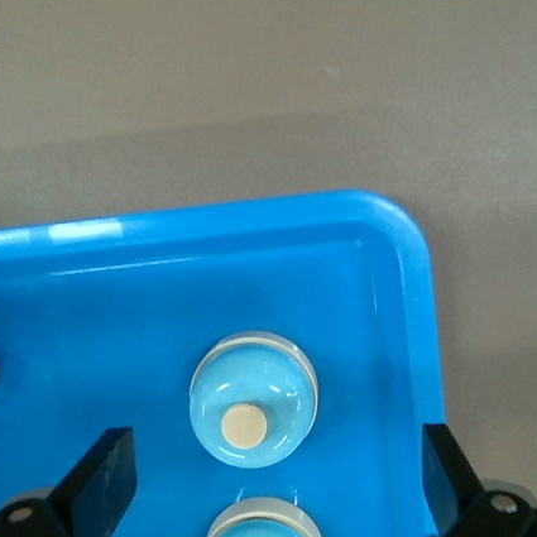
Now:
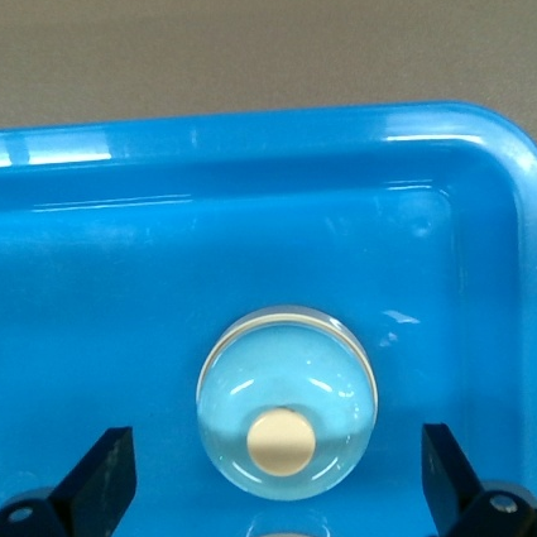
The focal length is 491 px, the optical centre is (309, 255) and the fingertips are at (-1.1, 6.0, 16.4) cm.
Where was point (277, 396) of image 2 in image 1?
[241, 395]
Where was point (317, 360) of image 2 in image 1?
[269, 369]
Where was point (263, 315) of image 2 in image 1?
[234, 338]
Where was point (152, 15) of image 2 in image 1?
[147, 129]
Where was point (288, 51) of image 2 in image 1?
[244, 149]
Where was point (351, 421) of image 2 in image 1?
[295, 412]
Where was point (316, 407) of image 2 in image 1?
[268, 402]
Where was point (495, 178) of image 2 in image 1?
[385, 240]
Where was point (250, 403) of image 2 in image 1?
[224, 401]
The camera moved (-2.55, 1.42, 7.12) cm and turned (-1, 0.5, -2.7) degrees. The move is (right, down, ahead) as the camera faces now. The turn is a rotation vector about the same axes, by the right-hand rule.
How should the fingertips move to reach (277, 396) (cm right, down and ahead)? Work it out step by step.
Same point in image 1: (241, 395)
Lens distortion: small
Without the rotation = (241, 395) rotated by (1, -0.5, 2.7) degrees = (231, 383)
Parallax in x = 231 - 277 = -46 px
Pixels from centre = 231 - 309 = -78 px
Depth = (focal length * move right - pixels from centre * move ahead) / parallax = (491 * (-2.55) - (-78) * 7.12) / (-46) = (-1252.05 - (-555.36)) / (-46) = -696.69 / (-46) = 15.1 cm
Right of the camera = (x - centre x) * depth / focal length = (277 - 309) * 15.1 / 491 = -1.0 cm
Down from the camera = (y - centre y) * depth / focal length = (396 - 255) * 15.1 / 491 = 4.3 cm
From the fingertips = (right, down, depth) - fingertips = (-1.0, 4.3, 15.1) - (-1.1, 6.0, 16.4) = (0.1, -1.7, -1.3) cm
Between the fingers? maybe
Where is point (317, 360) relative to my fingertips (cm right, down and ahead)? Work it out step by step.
Same point in image 1: (269, 369)
Lens distortion: small
Without the rotation = (269, 369) rotated by (1, -0.5, 2.7) degrees = (260, 358)
Parallax in x = 260 - 317 = -57 px
Pixels from centre = 260 - 309 = -49 px
Depth = (focal length * move right - pixels from centre * move ahead) / parallax = (491 * (-2.55) - (-49) * 7.12) / (-57) = (-1252.05 - (-348.88)) / (-57) = -903.17 / (-57) = 15.8 cm
Right of the camera = (x - centre x) * depth / focal length = (317 - 309) * 15.8 / 491 = 0.3 cm
Down from the camera = (y - centre y) * depth / focal length = (360 - 255) * 15.8 / 491 = 3.4 cm
From the fingertips = (right, down, depth) - fingertips = (0.3, 3.4, 15.8) - (-1.1, 6.0, 16.4) = (1.4, -2.6, -0.6) cm
Between the fingers? no
